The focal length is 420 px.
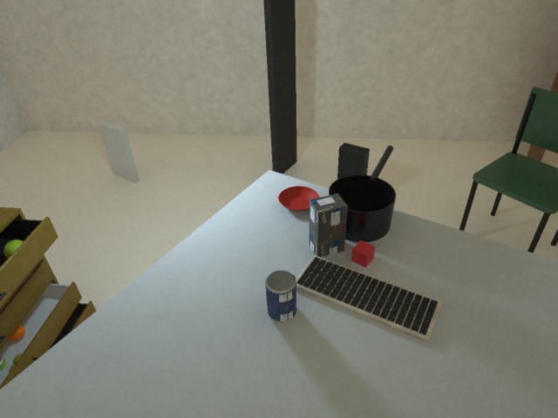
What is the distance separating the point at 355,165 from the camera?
2.633 metres

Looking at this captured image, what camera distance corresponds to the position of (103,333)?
1.019m

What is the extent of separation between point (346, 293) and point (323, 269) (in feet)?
0.332

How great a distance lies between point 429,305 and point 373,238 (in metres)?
0.276

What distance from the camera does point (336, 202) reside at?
1.135 metres

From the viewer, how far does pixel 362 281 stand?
1.104 metres

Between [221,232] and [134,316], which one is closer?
[134,316]

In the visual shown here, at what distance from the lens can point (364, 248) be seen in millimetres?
1158

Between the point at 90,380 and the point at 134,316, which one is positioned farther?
the point at 134,316

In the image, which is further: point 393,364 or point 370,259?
point 370,259

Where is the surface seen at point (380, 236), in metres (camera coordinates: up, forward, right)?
(-0.082, 1.253, 0.305)

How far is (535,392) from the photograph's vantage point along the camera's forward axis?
861 millimetres

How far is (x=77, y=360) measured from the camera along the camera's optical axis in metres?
0.961

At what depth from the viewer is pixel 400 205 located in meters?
2.843

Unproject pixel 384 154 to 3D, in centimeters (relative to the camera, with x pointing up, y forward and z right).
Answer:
(18.1, 138.9, 35.2)

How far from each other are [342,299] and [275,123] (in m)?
2.022

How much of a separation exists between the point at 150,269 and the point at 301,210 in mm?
495
